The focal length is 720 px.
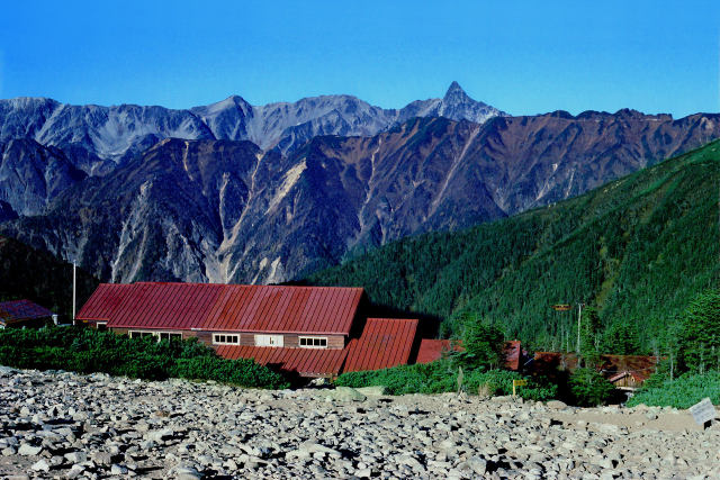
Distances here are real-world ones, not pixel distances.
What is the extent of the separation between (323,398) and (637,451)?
372 inches

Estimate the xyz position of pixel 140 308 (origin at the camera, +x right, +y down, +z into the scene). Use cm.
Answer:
(-1531, 478, 4978)

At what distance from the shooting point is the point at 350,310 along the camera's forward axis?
152 feet

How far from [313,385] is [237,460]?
72.5 feet

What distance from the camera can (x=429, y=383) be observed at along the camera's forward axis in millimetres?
26781

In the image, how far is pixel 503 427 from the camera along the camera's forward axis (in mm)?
18297

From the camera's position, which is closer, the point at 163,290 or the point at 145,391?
the point at 145,391

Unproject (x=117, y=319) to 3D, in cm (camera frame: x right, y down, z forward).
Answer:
(-1662, 547, 4903)

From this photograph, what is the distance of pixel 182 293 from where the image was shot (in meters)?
50.8

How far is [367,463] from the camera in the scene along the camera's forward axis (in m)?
13.7

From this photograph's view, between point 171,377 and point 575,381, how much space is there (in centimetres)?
2569

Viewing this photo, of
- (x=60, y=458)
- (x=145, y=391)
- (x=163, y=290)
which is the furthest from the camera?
(x=163, y=290)

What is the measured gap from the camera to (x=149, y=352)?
2866cm

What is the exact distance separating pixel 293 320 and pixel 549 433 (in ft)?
98.7

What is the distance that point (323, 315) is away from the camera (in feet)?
152

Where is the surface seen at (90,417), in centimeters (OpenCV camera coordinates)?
(-613, 404, 1627)

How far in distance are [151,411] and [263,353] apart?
91.8 feet

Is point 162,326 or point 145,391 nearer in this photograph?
point 145,391

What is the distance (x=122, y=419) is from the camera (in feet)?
53.4

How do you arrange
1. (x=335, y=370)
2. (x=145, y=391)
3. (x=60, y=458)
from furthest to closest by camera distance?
(x=335, y=370)
(x=145, y=391)
(x=60, y=458)

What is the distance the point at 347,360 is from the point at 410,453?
29.2 metres

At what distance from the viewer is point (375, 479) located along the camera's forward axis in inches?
504

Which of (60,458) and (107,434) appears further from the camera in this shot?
(107,434)
